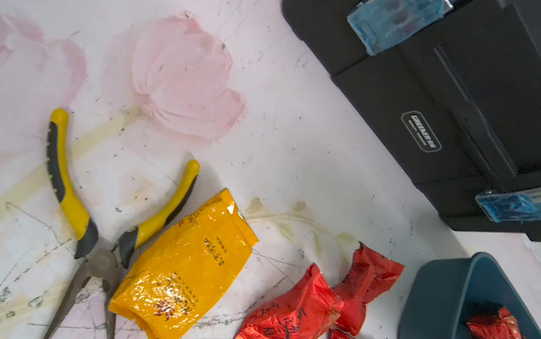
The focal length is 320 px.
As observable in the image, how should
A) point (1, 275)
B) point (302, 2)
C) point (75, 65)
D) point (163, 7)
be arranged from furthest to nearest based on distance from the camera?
point (302, 2), point (163, 7), point (75, 65), point (1, 275)

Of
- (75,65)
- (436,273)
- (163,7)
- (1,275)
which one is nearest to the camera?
(1,275)

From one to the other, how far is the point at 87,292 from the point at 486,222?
47.1 centimetres

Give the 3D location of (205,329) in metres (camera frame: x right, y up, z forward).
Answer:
(-0.055, -0.125, 0.249)

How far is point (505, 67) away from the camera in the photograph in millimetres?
312

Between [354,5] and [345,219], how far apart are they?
7.94 inches

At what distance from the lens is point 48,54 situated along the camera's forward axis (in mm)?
216

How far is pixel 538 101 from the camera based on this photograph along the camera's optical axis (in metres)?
0.322

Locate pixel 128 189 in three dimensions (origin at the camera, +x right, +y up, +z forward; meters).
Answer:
(-0.111, -0.015, 0.233)

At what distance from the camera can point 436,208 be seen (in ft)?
1.593

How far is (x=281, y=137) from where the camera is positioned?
13.32 inches

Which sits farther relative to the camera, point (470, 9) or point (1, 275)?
point (470, 9)

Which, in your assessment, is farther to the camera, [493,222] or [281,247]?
[493,222]

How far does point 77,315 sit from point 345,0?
33.7 cm

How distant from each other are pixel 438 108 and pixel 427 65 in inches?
2.10

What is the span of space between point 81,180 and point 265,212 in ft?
0.543

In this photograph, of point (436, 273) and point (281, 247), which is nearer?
point (281, 247)

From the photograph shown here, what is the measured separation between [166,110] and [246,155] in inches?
3.33

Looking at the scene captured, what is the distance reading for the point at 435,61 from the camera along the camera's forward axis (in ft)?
1.051

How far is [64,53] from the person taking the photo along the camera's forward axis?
0.223 m

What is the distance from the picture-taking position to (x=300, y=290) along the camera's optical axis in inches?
10.83

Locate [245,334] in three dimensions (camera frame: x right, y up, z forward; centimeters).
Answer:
(-2.2, -13.2, 26.1)

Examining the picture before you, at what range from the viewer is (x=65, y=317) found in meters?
0.189
